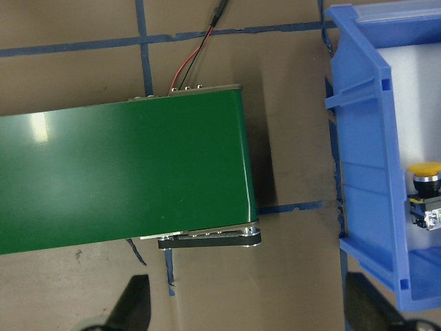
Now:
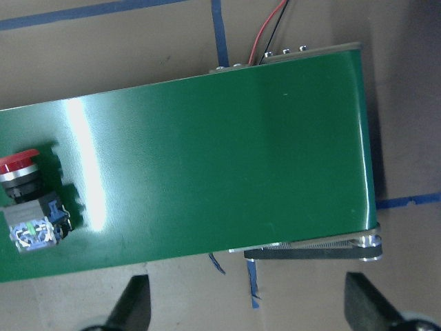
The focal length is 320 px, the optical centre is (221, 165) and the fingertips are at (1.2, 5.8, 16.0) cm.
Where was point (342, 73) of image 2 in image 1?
[228, 106]
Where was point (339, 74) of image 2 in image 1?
[225, 106]
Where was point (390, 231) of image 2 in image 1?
[280, 230]
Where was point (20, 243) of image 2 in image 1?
out of view
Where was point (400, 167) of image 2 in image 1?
[286, 180]
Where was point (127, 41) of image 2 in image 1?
[72, 74]
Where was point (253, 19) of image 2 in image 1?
[173, 63]
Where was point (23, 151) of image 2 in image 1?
out of view
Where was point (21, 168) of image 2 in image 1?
out of view
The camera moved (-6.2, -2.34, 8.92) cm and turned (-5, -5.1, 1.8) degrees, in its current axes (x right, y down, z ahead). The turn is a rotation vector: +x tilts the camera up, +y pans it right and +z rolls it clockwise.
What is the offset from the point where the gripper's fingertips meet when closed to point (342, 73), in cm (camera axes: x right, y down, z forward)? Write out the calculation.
Match in image 1: (228, 106)
Lens distortion: small
With the camera's turn undone = (228, 106) rotated by (5, 5.1, -1.8) degrees = (255, 75)
Parallax in x = 255 - 342 = -87 px
Pixels from centre = 255 - 221 = 34 px
Depth = (focal length * move right - pixels from centre * move ahead) / parallax = (320 * (-6.2) - 34 * 8.92) / (-87) = (-1984 - 303.28) / (-87) = -2287.28 / (-87) = 26.3 cm
Right of the camera = (x - centre x) * depth / focal length = (342 - 221) * 26.3 / 320 = 9.9 cm
Down from the camera = (y - centre y) * depth / focal length = (73 - 165) * 26.3 / 320 = -7.6 cm
Offset = (right, down, depth) - fingertips = (9.9, -7.6, 26.3) - (1.2, 5.8, 16.0) = (8.7, -13.4, 10.3) cm
Would the fingertips close on that exact spot? no
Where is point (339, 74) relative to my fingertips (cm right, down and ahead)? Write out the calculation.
Match in image 1: (225, 106)
Lens distortion: small
With the camera's turn undone = (225, 106) rotated by (5, 5.1, -1.8) degrees = (252, 76)
Parallax in x = 252 - 339 = -87 px
Pixels from centre = 252 - 221 = 31 px
Depth = (focal length * move right - pixels from centre * move ahead) / parallax = (320 * (-6.2) - 31 * 8.92) / (-87) = (-1984 - 276.52) / (-87) = -2260.52 / (-87) = 26.0 cm
Right of the camera = (x - centre x) * depth / focal length = (339 - 221) * 26.0 / 320 = 9.6 cm
Down from the camera = (y - centre y) * depth / focal length = (74 - 165) * 26.0 / 320 = -7.4 cm
Offset = (right, down, depth) - fingertips = (9.6, -7.4, 26.0) - (1.2, 5.8, 16.0) = (8.4, -13.2, 10.0) cm
Would the fingertips close on that exact spot? no
